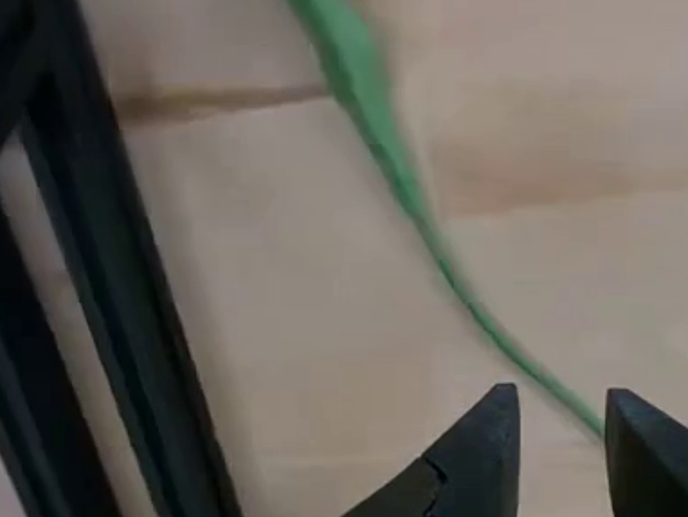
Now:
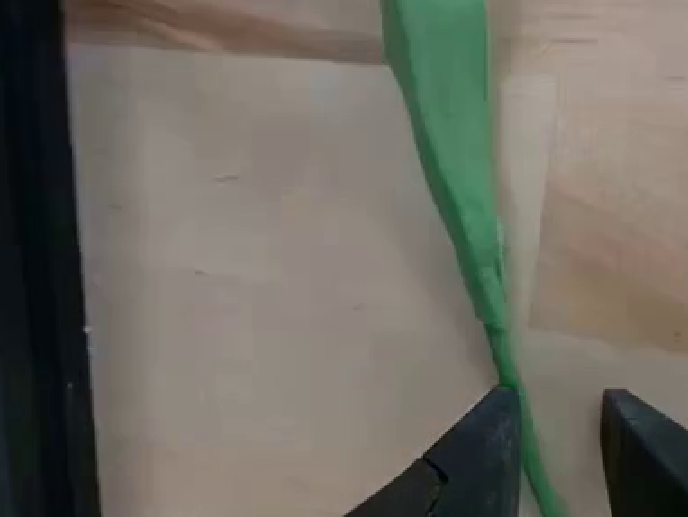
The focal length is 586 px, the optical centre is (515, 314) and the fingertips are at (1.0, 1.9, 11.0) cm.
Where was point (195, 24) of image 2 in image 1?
[200, 102]
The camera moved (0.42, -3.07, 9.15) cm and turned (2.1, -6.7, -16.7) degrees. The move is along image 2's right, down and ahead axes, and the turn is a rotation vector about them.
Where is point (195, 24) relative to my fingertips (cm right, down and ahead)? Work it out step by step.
Same point in image 1: (200, 102)
Lens distortion: small
Without the rotation = (200, 102) rotated by (-2.1, 6.7, 16.7) degrees = (351, 68)
Disparity in x = 351 - 195 = 156 px
Pixels from centre = 351 - 515 = -164 px
Depth = (focal length · move right - pixels from centre · move ahead) / disparity = (586 · 0.42 - (-164) · 9.15) / 156 = (246.12 - (-1500.6)) / 156 = 1746.72 / 156 = 11.2 cm
Right of the camera = (x - centre x) · depth / focal length = (195 - 515) · 11.2 / 586 = -6.1 cm
Down from the camera = (y - centre y) · depth / focal length = (24 - 314) · 11.2 / 586 = -5.5 cm
From the fingertips = (right, down, depth) - fingertips = (-6.1, -5.5, 11.2) - (1.0, 1.9, 11.0) = (-7.1, -7.4, 0.2) cm
Is that point where the fingertips would close? no
